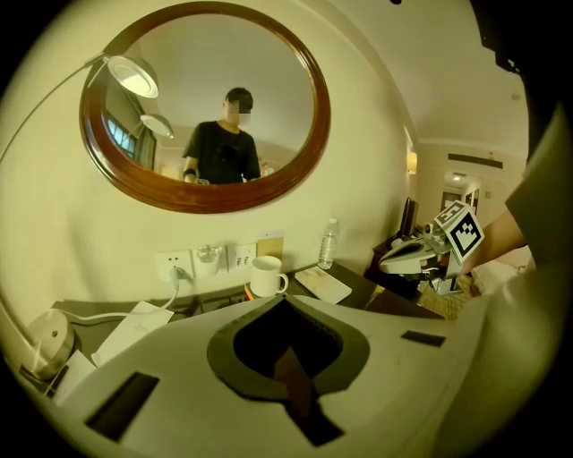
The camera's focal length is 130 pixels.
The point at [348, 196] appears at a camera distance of sixty-six centimetres.
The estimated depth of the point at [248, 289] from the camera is thirty-seven centimetres.
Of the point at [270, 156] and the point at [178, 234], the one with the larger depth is the point at [270, 156].
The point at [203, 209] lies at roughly twenty-nine centimetres from the camera.
